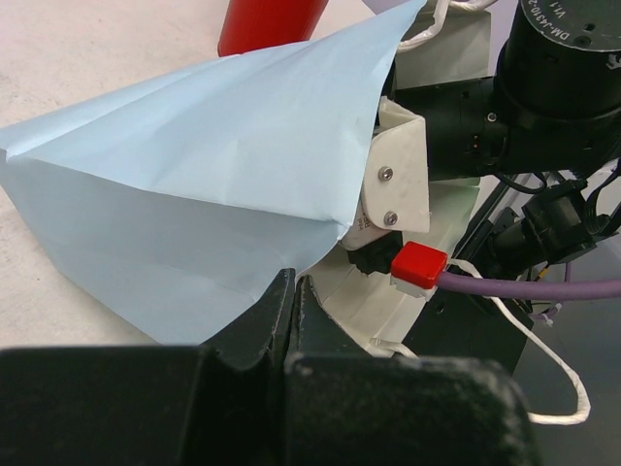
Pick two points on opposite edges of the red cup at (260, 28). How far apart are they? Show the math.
Actual size ≈ 11.2 cm
Edges: (223, 28), (314, 28)
Size in the image = 314 − 223 = 91 px
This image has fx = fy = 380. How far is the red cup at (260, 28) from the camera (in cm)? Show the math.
Depth = focal length × actual size / size in the image = 380 × 11.2 / 91 = 46.8 cm
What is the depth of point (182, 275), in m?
0.195
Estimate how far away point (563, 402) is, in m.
0.475
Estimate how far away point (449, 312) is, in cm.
46.2
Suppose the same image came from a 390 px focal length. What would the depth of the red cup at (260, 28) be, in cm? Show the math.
Depth = focal length × actual size / size in the image = 390 × 11.2 / 91 = 48.0 cm
